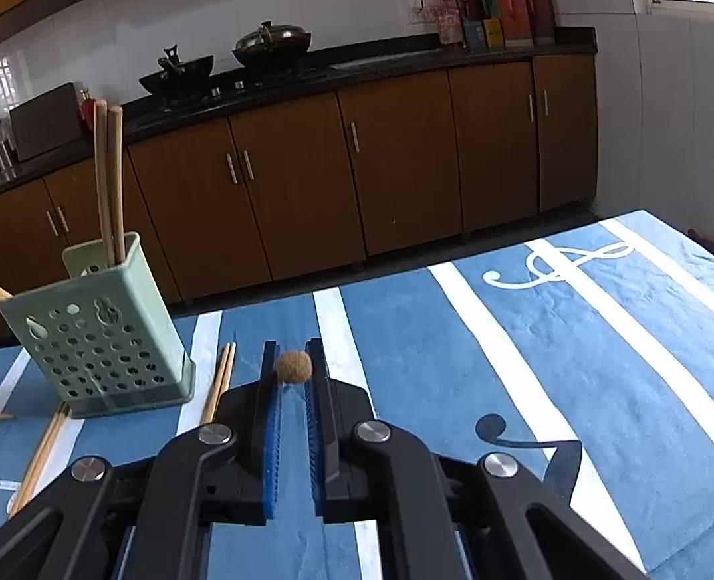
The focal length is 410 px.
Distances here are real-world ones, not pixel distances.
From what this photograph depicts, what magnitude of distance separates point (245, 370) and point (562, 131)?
164.4 cm

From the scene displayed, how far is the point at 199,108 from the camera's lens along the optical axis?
1.23 meters

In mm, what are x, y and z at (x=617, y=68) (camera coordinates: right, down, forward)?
(1108, -841, 1239)

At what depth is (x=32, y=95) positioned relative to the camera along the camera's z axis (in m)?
1.39

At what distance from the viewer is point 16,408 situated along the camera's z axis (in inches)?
12.40

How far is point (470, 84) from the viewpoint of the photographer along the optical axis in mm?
1314

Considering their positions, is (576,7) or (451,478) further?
(576,7)

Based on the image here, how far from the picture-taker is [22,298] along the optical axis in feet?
0.75

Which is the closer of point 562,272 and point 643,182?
point 562,272

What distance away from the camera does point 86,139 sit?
4.491ft

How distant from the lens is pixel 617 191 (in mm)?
1534

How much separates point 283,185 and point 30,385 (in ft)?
3.76

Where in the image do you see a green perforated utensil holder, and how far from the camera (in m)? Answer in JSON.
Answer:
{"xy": [101, 339], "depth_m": 0.271}

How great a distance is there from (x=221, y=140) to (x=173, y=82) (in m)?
0.33

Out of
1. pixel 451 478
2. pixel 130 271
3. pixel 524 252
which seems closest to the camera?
pixel 451 478

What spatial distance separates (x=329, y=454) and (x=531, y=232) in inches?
70.88

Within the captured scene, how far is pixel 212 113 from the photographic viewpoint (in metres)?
1.19

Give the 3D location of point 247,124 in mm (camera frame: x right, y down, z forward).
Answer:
(-351, -544, 1240)
